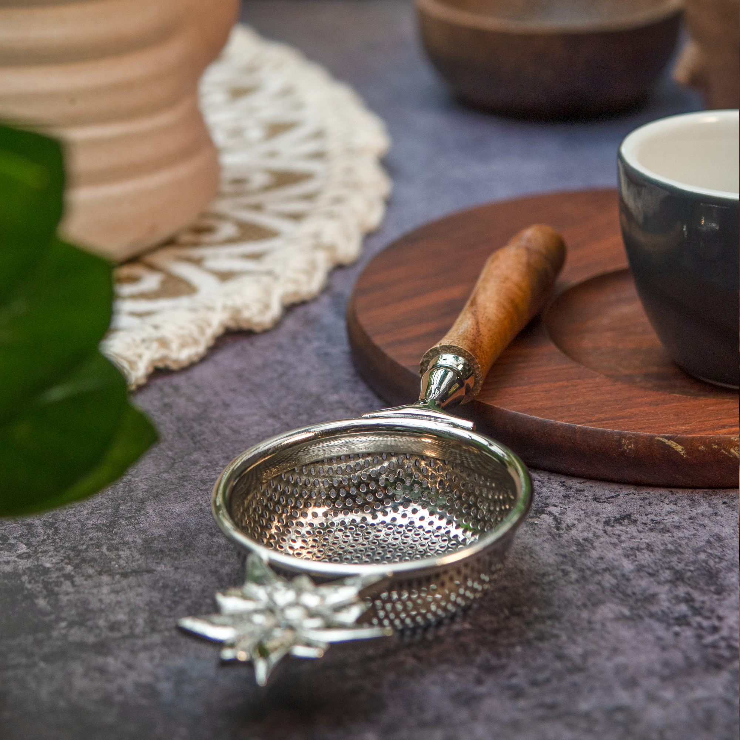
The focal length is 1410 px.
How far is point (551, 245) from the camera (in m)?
0.413
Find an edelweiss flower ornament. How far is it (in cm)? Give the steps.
Position in the image: (282, 618)
Endpoints: (179, 625), (365, 607)
Size in pixels = √((365 - 179)² + (625 - 607)²) = 187 px
Physical size ≈ 3.7 cm
Depth = focal length × physical size / size in pixels = 1410 × 3.7 / 187 = 27.9 cm
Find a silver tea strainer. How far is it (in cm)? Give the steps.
Position in the image: (382, 495)
Endpoints: (245, 658), (563, 244)
Size in pixels = √((563 - 245)² + (658 - 244)²) = 522 px
Physical size ≈ 12.3 cm
Depth = focal length × physical size / size in pixels = 1410 × 12.3 / 522 = 33.2 cm
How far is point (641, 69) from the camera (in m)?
0.608
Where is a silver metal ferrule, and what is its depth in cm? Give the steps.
Position in the image: (446, 382)
Endpoints: (424, 404), (467, 360)
Size in pixels = √((467 - 424)² + (404 - 360)²) = 62 px
Physical size ≈ 1.5 cm
Depth = focal length × physical size / size in pixels = 1410 × 1.5 / 62 = 34.1 cm
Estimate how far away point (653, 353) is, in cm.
39.9
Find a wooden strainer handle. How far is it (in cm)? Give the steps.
Position in the image: (502, 300)
Endpoints: (424, 371), (554, 231)
Size in pixels = √((554 - 424)² + (371 - 231)²) = 191 px
Physical size ≈ 5.2 cm
Depth = focal length × physical size / size in pixels = 1410 × 5.2 / 191 = 38.4 cm
